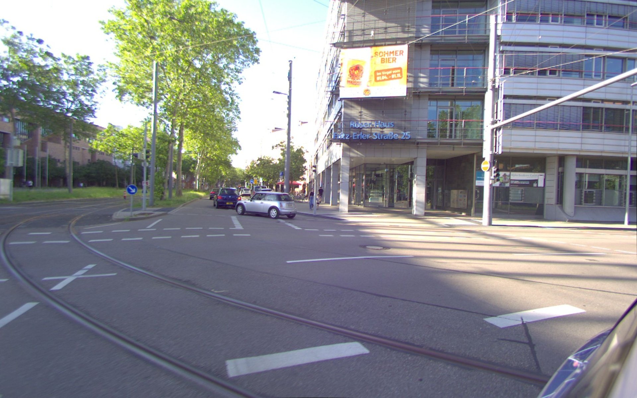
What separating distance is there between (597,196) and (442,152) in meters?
10.5

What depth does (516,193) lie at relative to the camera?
2332 centimetres

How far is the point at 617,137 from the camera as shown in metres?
21.2

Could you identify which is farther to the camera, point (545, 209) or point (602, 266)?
point (545, 209)

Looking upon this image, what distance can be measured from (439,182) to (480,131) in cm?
608

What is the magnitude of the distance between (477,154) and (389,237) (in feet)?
51.9

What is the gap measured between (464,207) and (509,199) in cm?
289

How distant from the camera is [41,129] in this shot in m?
38.0

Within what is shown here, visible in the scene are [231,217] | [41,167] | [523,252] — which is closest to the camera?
[523,252]

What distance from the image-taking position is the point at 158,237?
9534 mm

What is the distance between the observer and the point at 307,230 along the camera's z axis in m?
12.5

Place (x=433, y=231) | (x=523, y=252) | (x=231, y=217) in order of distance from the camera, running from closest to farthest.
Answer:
(x=523, y=252) < (x=433, y=231) < (x=231, y=217)

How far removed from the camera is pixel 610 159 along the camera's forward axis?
2254 cm

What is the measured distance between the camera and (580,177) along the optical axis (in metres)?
22.5

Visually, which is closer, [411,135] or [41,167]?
[411,135]

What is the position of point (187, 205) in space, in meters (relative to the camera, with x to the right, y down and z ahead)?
(-9.77, 0.80, 25.44)

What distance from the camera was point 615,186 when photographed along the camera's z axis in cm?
2751

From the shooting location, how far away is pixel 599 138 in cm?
2103

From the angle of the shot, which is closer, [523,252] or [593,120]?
[523,252]

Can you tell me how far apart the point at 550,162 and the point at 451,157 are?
6.66m

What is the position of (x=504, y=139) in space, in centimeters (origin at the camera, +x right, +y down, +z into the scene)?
(1203, -342, 2087)

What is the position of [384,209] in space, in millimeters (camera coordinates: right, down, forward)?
(5644, 1112, 26589)

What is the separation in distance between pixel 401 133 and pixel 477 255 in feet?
49.2
